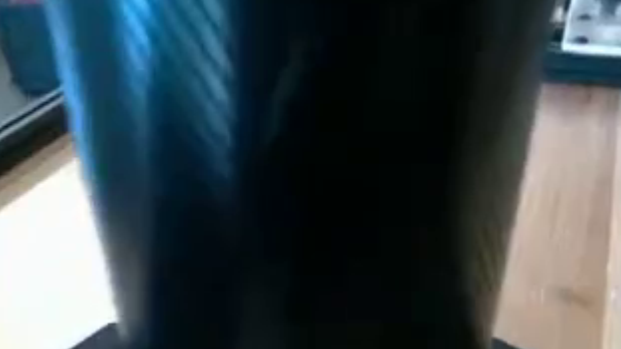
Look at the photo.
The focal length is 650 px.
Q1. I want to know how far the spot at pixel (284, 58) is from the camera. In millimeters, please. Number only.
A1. 50

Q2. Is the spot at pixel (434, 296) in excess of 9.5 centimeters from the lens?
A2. No.

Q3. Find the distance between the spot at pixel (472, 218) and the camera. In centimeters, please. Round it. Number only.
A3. 6

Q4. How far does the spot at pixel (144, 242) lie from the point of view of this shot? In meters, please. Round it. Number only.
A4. 0.06

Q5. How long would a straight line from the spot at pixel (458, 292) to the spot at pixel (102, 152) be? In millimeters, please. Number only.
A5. 36

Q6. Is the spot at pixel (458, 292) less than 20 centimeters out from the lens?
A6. Yes.

